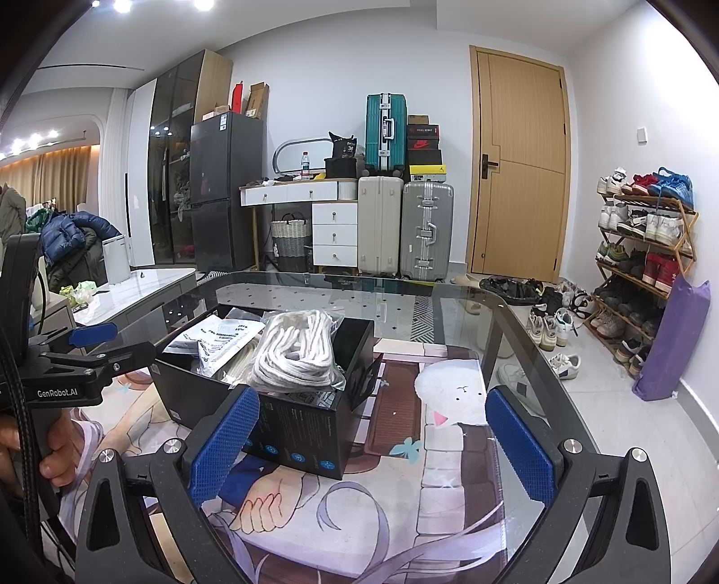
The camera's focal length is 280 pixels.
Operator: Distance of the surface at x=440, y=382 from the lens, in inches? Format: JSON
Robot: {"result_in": 11.3}
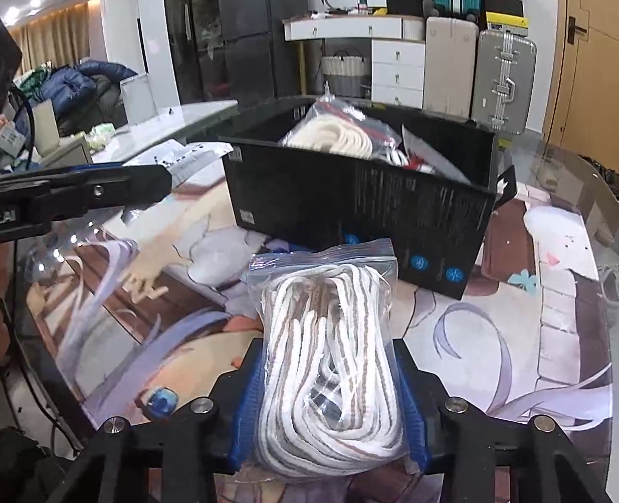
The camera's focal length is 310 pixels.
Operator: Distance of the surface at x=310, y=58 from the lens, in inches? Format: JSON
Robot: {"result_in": 83.1}
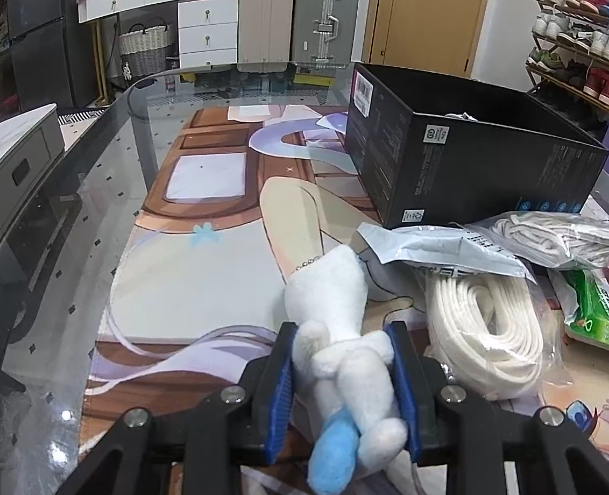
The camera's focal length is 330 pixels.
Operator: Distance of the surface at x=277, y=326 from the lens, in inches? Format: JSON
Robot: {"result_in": 5.6}
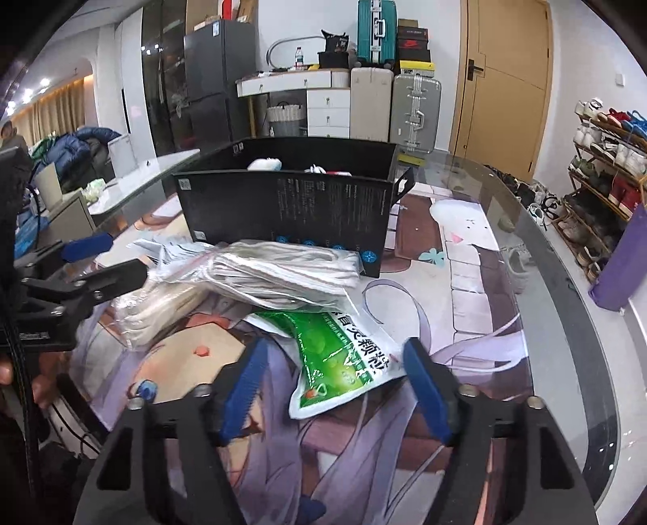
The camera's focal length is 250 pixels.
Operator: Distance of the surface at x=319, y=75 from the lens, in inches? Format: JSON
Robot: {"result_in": 54.5}
